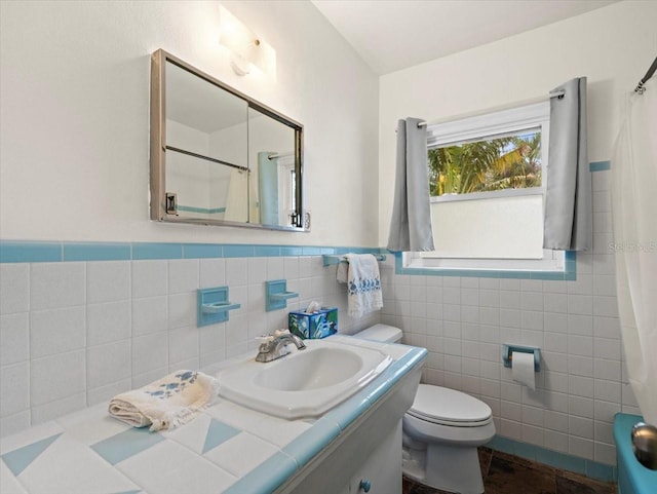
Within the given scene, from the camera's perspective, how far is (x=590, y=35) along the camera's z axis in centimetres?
173

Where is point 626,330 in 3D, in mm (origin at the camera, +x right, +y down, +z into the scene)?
(1232, 343, 1365)

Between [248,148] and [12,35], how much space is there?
27.2 inches

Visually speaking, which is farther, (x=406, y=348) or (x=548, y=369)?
(x=548, y=369)

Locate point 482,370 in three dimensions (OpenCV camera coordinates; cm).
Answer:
(92, 73, 197)

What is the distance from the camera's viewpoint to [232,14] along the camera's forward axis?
125 centimetres

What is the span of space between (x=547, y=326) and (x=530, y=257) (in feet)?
1.28

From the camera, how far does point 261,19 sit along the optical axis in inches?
54.8

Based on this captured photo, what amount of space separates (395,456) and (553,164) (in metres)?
1.60

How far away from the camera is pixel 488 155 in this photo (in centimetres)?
209

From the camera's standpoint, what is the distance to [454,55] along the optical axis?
2098 millimetres

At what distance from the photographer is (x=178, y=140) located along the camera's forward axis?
105 cm

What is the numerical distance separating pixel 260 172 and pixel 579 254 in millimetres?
1663

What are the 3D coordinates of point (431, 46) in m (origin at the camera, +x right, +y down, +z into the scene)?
(0.63, -1.23, 2.03)

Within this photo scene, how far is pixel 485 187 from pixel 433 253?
52cm

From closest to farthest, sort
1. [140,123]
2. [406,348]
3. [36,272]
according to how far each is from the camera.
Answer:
[36,272] < [140,123] < [406,348]

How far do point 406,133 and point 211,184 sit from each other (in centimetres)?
143

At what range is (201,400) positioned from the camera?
32.8 inches

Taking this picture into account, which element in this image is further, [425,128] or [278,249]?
[425,128]

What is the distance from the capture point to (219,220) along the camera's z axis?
3.82 ft

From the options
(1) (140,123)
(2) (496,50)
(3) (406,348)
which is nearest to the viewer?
(1) (140,123)

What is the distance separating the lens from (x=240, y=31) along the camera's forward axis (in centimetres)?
125

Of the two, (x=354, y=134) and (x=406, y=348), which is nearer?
(x=406, y=348)
